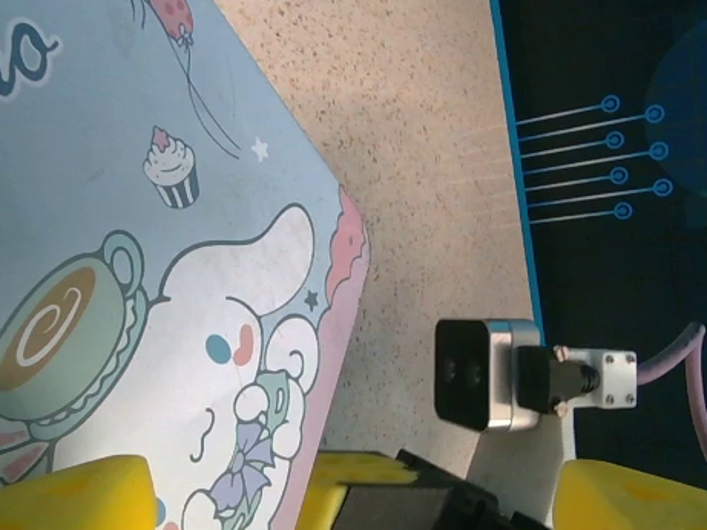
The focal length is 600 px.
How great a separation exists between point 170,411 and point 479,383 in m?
0.132

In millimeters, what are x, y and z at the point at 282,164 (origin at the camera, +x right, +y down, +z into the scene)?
(-18, -26, 153)

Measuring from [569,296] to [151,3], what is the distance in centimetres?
62.1

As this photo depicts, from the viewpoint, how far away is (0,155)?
0.298 feet

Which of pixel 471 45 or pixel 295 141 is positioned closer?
pixel 295 141

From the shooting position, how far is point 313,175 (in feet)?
0.540

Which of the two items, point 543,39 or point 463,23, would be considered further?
point 543,39

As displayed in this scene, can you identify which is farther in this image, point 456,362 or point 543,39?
point 543,39

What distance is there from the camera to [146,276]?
0.370 ft

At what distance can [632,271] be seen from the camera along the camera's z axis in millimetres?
630

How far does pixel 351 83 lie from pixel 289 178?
20.3 cm

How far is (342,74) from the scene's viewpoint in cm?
33.3

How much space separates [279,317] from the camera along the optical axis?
14.7 cm

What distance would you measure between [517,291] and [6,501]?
54.7 cm

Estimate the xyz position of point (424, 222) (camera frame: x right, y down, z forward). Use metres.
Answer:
(0.048, -0.029, 0.408)

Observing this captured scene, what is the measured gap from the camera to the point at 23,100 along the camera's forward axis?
0.310 feet

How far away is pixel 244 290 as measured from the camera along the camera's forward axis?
13.6cm
